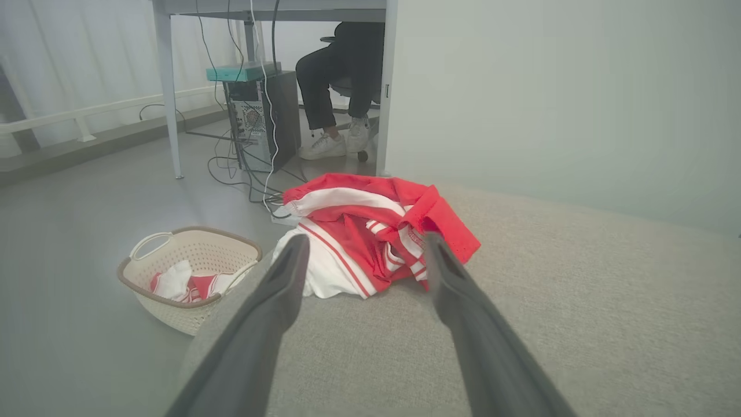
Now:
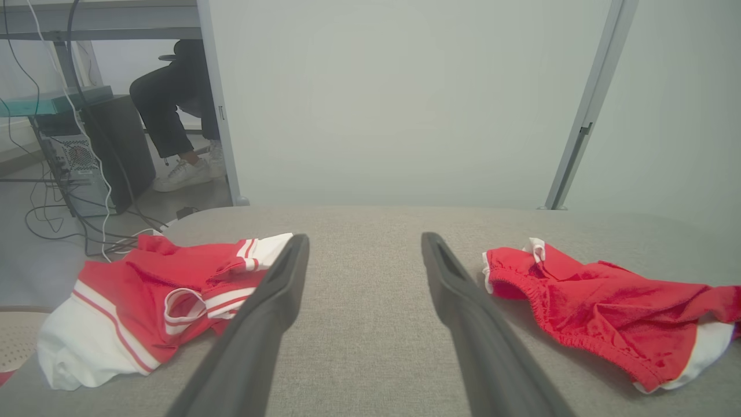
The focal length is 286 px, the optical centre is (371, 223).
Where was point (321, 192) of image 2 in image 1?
[463, 178]
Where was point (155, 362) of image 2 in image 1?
[373, 290]
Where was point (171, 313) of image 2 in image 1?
[392, 253]
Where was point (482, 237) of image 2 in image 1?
[684, 254]
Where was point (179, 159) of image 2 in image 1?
[323, 132]
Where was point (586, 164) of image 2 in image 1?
out of view
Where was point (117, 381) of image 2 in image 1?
[340, 298]
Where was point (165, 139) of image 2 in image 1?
[315, 113]
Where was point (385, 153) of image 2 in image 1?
[546, 146]
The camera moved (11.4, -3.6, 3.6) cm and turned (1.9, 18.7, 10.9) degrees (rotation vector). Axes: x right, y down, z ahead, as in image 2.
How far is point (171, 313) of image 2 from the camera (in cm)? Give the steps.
Match in image 1: (392, 253)
Lens distortion: small
With the camera's turn undone = (392, 253) rotated by (-1.9, -18.7, -10.9) degrees = (304, 268)
Parallax in x = 304 - 171 = 133 px
Pixels from centre = 304 - 371 = -67 px
Depth = (focal length * move right - pixels from centre * move ahead) / parallax = (286 * 11.4 - (-67) * 3.6) / 133 = (3260.4 - (-241.2)) / 133 = 3501.6 / 133 = 26.3 cm
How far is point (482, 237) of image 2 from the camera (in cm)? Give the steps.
Match in image 1: (684, 254)
Lens distortion: too large to triangulate
Depth ~ 45.6 cm
